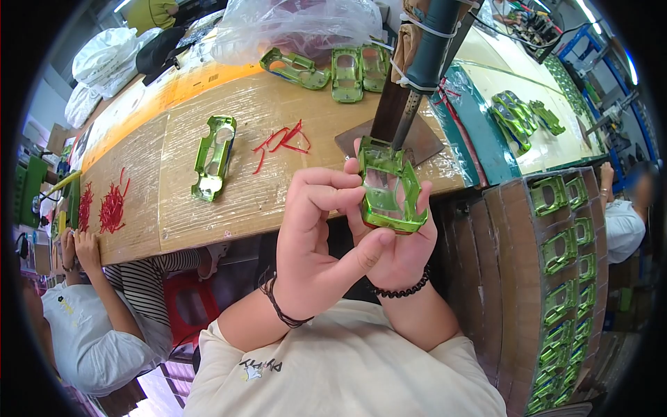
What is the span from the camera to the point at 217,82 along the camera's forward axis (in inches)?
12.95

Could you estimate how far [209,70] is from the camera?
0.333m

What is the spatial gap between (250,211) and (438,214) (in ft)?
1.266

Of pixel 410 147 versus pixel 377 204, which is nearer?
pixel 377 204

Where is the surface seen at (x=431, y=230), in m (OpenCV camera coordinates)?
(0.087, 0.014, 0.196)

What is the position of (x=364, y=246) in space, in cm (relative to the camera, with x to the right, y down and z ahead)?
(1.6, 2.2, 15.1)

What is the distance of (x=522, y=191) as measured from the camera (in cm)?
20.4

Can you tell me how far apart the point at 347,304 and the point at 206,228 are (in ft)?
0.978

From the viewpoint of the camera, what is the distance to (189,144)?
30.0cm

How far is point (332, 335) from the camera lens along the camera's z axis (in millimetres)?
284

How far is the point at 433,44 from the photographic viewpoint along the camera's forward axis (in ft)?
0.329

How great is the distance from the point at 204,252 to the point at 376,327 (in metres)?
0.822

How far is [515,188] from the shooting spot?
21.5 centimetres

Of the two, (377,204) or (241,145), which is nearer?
(377,204)

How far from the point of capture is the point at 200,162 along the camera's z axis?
0.277 m

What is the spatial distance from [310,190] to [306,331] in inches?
9.45

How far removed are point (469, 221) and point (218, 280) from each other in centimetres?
115.6

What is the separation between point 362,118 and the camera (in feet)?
1.051

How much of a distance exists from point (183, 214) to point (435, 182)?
404 millimetres

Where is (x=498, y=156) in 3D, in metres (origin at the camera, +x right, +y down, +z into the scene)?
(0.310, -0.119, 0.329)
